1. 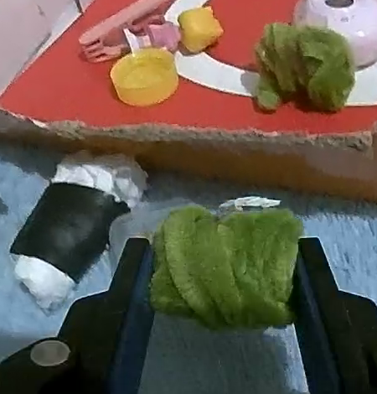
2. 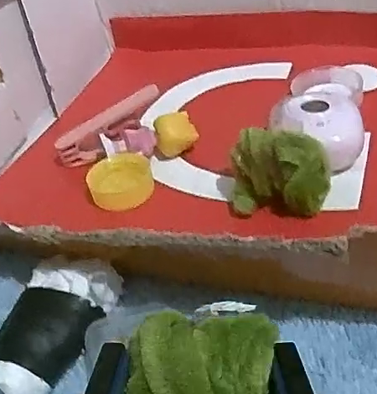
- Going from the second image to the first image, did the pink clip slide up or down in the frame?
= up
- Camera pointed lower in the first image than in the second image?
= yes
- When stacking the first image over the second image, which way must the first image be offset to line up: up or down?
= down
